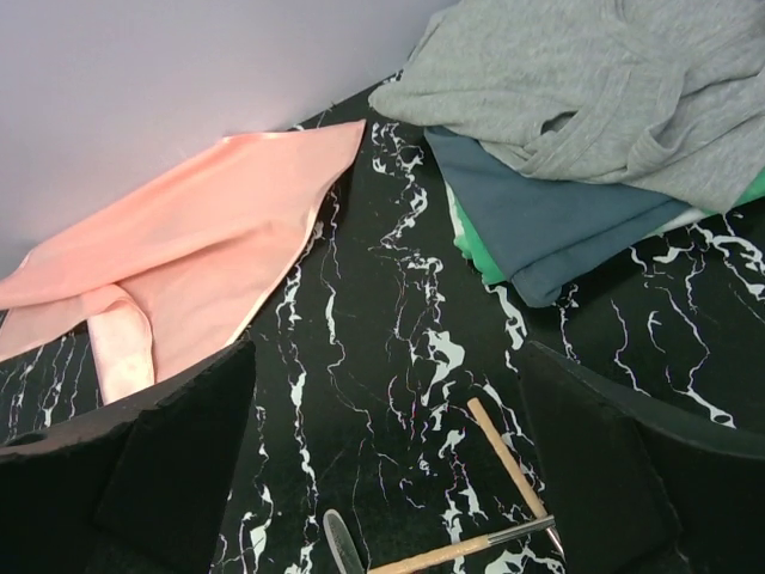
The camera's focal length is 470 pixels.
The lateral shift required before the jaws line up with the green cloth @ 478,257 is 6.7 centimetres right.
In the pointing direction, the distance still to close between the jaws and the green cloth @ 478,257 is 15.3 centimetres.
